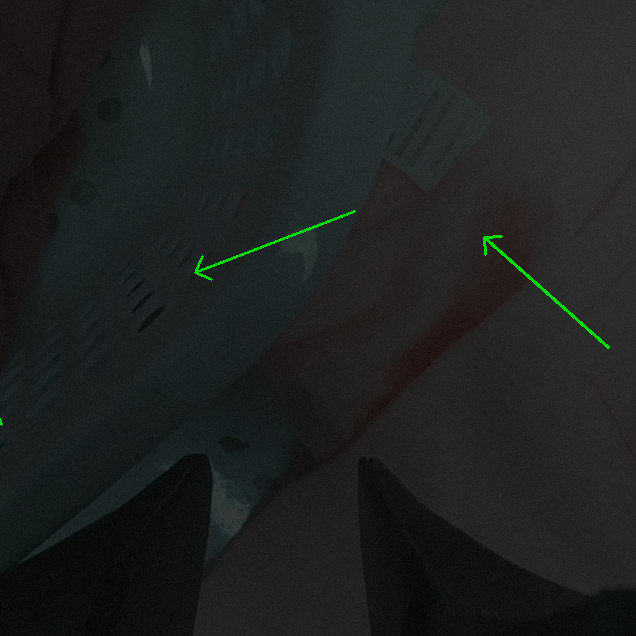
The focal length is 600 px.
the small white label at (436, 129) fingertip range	101 mm
